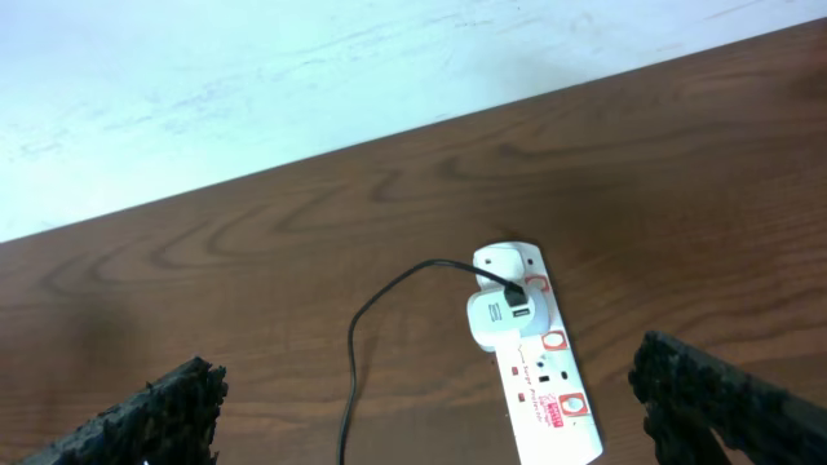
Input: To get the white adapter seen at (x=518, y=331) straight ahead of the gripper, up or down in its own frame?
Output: down
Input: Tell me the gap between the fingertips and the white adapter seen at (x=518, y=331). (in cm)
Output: 27.4
